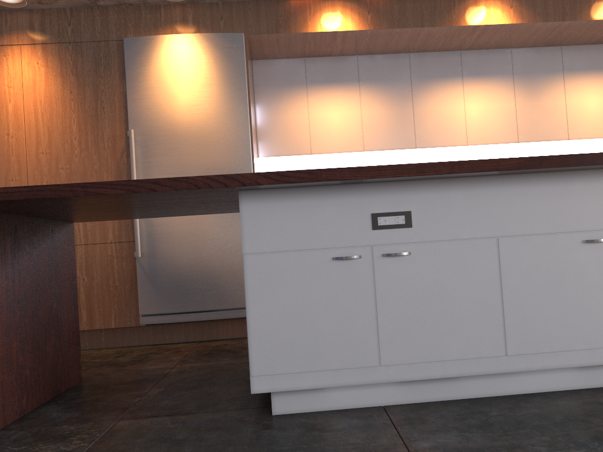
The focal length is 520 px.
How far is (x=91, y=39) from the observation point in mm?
4144

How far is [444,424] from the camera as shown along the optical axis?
1871 millimetres

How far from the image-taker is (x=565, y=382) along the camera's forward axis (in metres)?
2.18

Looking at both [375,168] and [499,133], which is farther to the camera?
[499,133]

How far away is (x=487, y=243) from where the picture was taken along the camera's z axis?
2.12 m

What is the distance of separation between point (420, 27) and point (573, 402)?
3303 millimetres

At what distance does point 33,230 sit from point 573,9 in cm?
438

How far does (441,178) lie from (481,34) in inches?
118

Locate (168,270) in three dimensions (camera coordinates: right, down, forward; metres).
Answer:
(-1.21, 0.26, 4.06)

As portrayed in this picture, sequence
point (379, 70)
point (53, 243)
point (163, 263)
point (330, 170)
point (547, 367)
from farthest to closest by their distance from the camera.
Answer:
point (379, 70) > point (163, 263) > point (53, 243) > point (547, 367) > point (330, 170)

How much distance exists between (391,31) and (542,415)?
134 inches

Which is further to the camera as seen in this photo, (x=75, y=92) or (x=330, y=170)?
(x=75, y=92)

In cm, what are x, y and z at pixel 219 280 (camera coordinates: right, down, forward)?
(-81, 34, 408)

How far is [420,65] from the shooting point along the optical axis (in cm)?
485

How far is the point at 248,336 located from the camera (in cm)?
206

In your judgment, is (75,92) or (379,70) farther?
(379,70)

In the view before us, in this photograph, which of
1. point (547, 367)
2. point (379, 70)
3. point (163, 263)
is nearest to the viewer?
point (547, 367)

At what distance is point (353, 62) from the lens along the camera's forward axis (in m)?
4.81

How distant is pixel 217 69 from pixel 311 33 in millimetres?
830

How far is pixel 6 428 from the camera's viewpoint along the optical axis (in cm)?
218

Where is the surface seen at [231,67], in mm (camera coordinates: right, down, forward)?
(-733, -1354, 4150)

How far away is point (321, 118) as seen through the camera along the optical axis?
4778mm

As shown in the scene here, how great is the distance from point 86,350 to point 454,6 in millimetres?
4062
